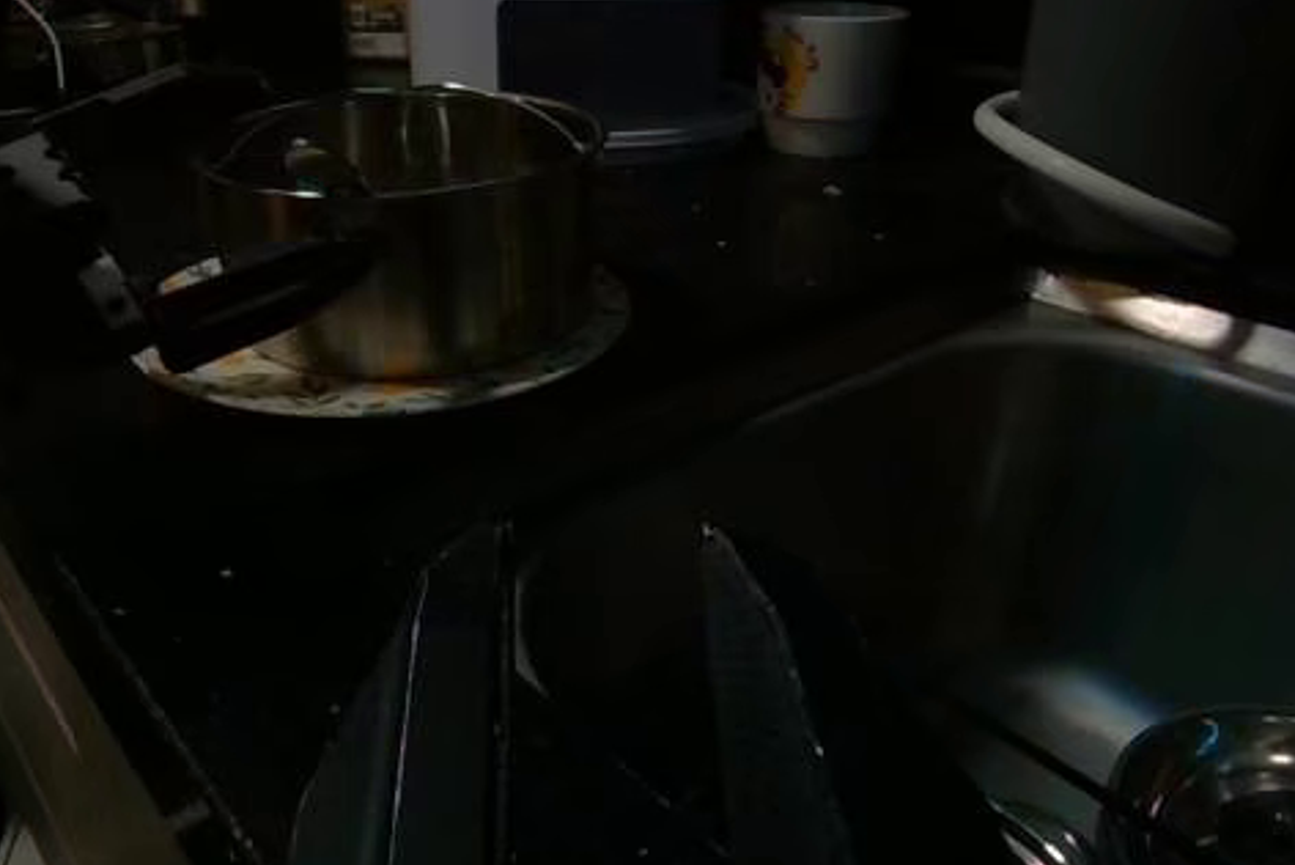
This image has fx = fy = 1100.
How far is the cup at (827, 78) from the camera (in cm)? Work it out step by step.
Real span ≈ 7.8 cm
Opposite edges: (758, 72), (889, 84)
Apparent span = √((889 - 758)² + (84 - 72)²) = 132 px
Depth = focal length · real span / apparent span = 1100 · 7.8 / 132 = 65.0 cm
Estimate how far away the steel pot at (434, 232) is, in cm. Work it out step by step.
Real span ≈ 13.3 cm
Opposite edges: (212, 232), (588, 232)
Apparent span = 588 - 212 = 376 px
Depth = focal length · real span / apparent span = 1100 · 13.3 / 376 = 38.9 cm
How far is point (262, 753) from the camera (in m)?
0.241
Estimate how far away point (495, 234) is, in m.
0.372
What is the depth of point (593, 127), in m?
0.421
